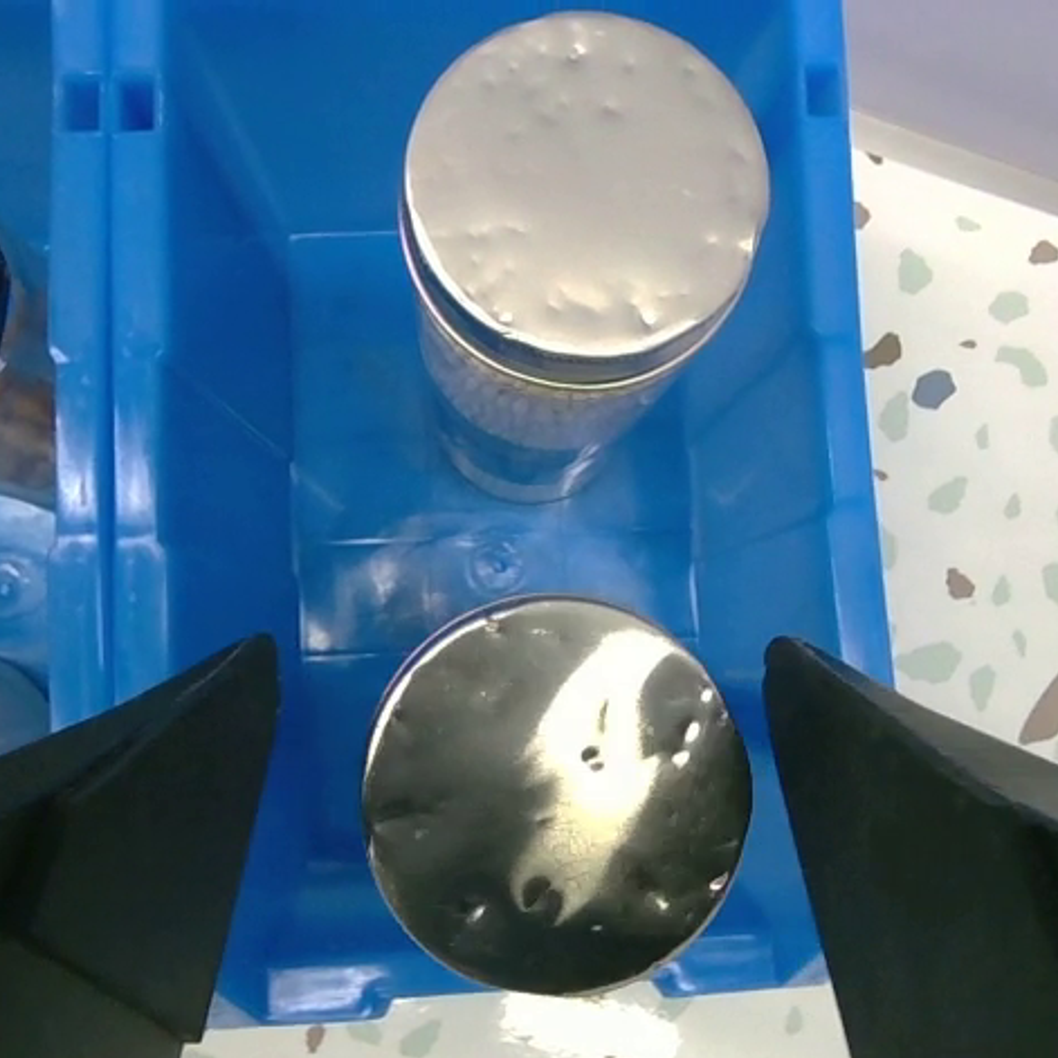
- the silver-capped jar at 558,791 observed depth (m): 0.125
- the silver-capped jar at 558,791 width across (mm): 55
